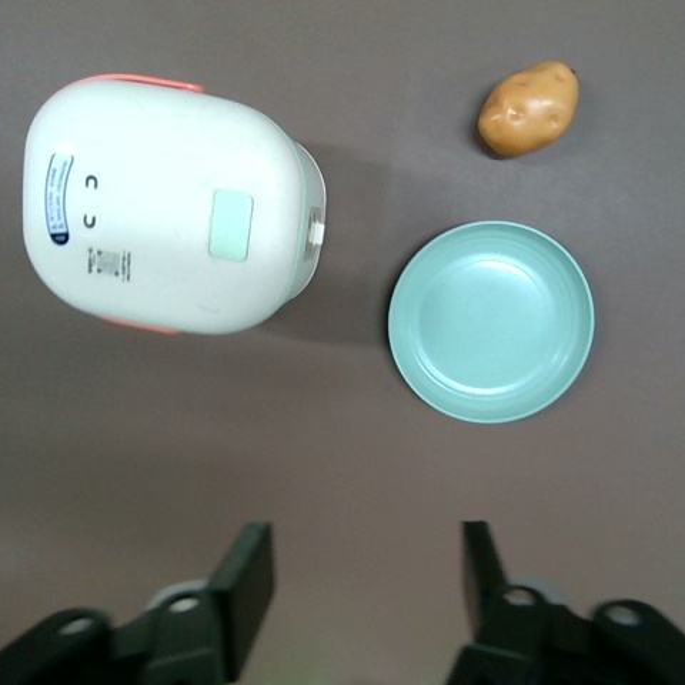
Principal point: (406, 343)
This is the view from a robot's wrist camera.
Question: Where does the pale green button lie, in cm, relative to the point between the gripper's closed fingertips? Use camera axes x right, y down, z forward.
Answer: (-10.2, -14.2, 20.1)

Question: Locate the orange-brown potato relative to the gripper fingertips. Express the answer as x, y, z in cm on the camera axes x right, y down, z forward.
Answer: (11.3, -25.0, 30.7)

